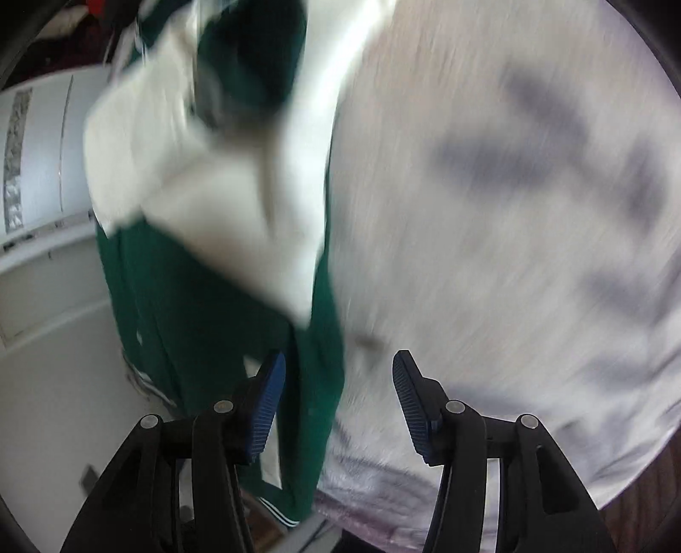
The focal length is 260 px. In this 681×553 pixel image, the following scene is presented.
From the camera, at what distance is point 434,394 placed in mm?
84

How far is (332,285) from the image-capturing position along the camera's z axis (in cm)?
20.1

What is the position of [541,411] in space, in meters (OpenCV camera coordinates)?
(0.168, 0.099, 0.148)

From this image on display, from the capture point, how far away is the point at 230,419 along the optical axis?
0.073m

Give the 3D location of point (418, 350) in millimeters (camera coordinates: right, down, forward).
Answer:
(61, 44, 185)

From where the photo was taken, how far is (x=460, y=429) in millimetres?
65

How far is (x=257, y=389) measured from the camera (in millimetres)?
91

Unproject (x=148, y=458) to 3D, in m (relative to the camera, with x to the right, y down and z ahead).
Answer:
(-0.055, 0.049, 0.050)

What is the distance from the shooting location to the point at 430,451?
0.068 meters

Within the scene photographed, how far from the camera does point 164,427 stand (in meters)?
0.068

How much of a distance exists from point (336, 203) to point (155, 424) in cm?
16.9

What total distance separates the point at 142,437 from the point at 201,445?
0.024m

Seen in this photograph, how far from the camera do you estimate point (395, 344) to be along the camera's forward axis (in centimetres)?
19.2

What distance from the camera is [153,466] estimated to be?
4.8 cm
